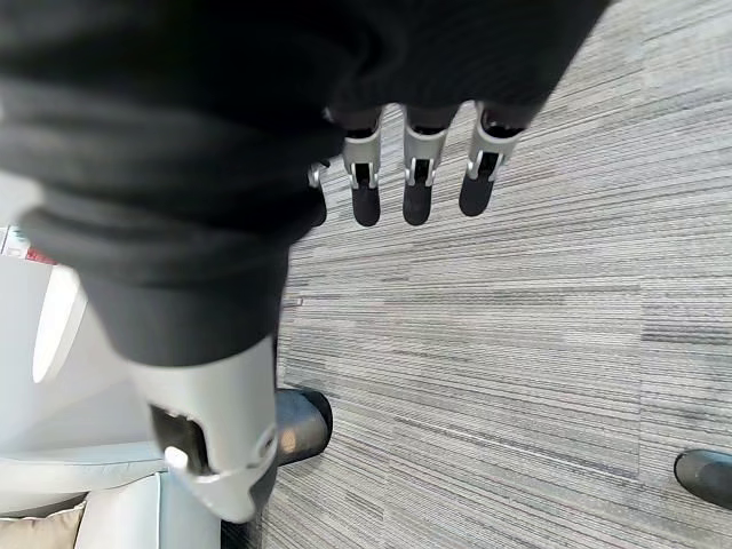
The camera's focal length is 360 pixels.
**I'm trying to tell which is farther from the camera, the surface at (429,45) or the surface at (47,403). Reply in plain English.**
Between the surface at (429,45) and the surface at (47,403), the greater distance from the camera belongs to the surface at (47,403).

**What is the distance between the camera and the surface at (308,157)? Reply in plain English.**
The surface at (308,157) sits 64 mm from the camera.

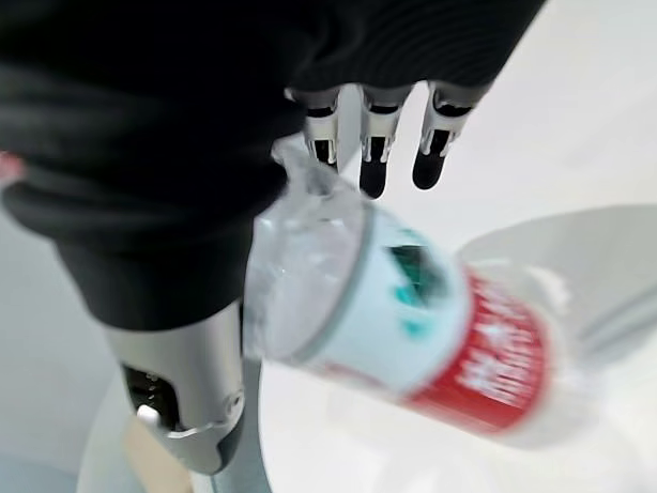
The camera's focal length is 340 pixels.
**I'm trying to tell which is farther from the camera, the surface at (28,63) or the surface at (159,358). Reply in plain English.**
Between the surface at (28,63) and the surface at (159,358), the greater distance from the camera belongs to the surface at (159,358).

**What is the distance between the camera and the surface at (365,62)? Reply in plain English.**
The surface at (365,62) sits 67 mm from the camera.

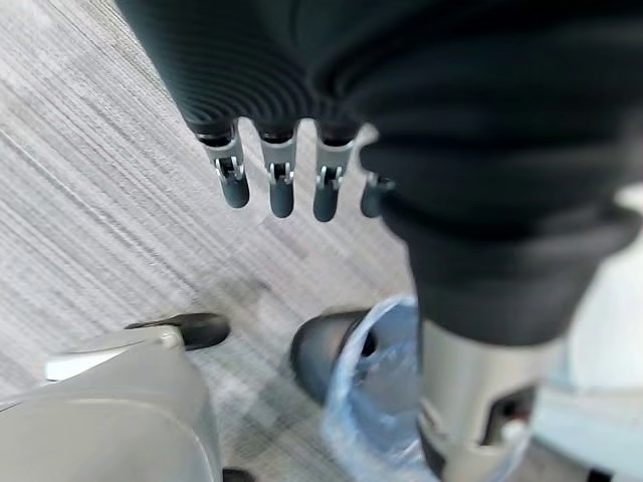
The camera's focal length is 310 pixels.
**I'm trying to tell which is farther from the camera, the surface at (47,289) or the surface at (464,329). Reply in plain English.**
Between the surface at (47,289) and the surface at (464,329), the greater distance from the camera belongs to the surface at (47,289).

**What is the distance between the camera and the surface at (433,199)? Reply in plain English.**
The surface at (433,199) sits 65 mm from the camera.

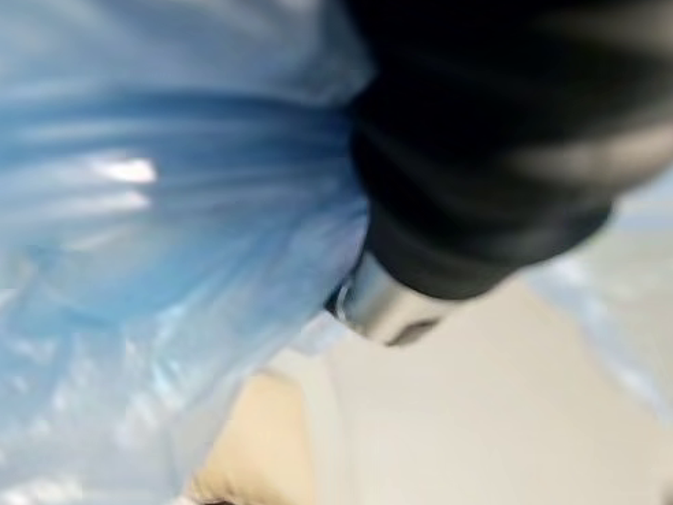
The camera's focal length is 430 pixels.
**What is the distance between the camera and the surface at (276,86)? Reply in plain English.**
The surface at (276,86) sits 82 mm from the camera.

